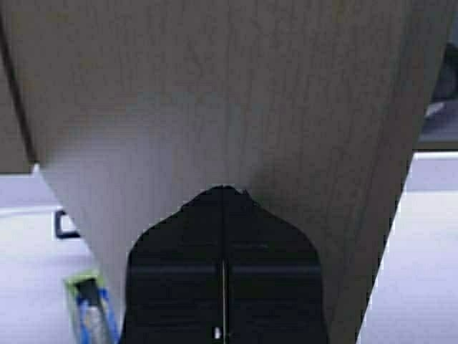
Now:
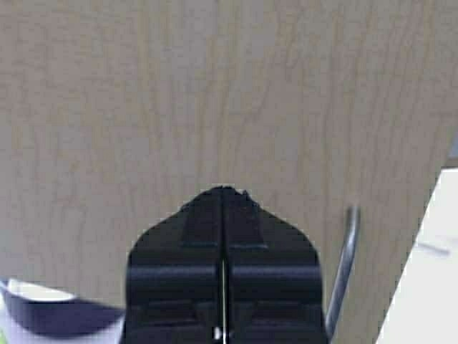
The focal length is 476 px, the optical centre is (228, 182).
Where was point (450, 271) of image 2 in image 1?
out of view
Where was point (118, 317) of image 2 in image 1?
hidden
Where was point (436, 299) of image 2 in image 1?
out of view
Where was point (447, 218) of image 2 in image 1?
out of view
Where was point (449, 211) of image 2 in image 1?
out of view
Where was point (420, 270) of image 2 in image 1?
out of view
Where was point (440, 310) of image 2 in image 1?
out of view
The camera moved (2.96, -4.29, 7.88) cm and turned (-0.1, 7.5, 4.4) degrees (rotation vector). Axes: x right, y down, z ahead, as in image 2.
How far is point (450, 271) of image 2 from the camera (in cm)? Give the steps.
In image 1: out of view, so can't triangulate
Depth ≈ 87.6 cm
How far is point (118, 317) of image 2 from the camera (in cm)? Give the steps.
In image 1: hidden, so can't triangulate
Depth ≈ 75.4 cm
